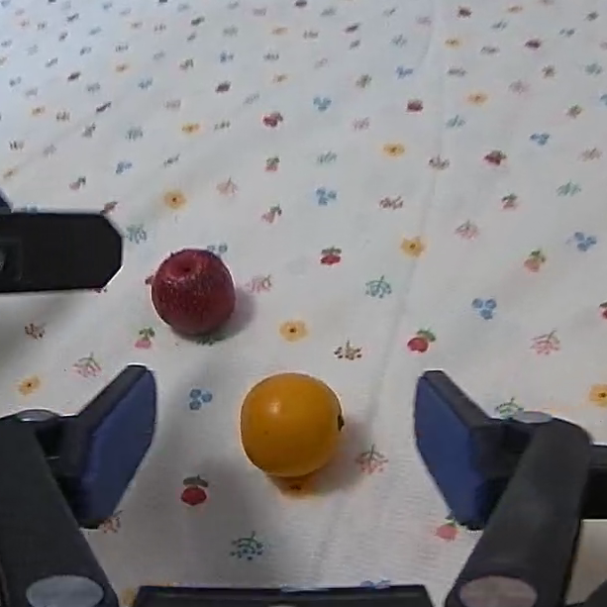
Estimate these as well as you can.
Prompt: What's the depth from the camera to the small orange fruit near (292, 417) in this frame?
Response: Looking through the camera, the small orange fruit near (292, 417) is about 168 millimeters away.

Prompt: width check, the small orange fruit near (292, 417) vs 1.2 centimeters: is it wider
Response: yes

